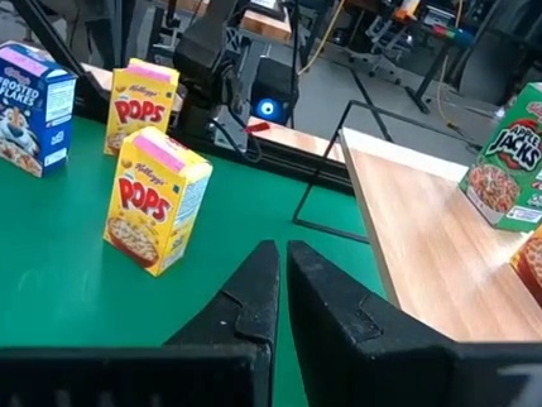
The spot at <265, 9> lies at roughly 66in from the camera.
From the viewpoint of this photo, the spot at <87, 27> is 12in away.
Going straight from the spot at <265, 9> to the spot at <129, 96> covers 54in.
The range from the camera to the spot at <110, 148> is 21in.
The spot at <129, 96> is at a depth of 19in.
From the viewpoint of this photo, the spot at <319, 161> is 27in away.
